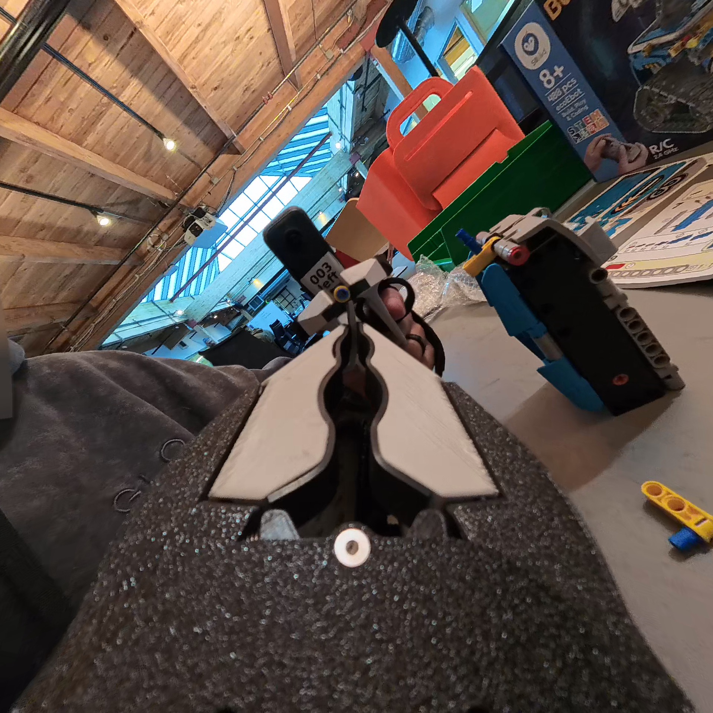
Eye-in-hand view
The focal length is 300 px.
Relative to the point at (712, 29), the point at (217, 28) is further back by 2.8 metres.
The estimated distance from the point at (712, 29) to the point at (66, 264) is 5.6 metres.
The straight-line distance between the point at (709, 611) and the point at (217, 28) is 4.8 metres.
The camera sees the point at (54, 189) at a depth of 3.1 metres.
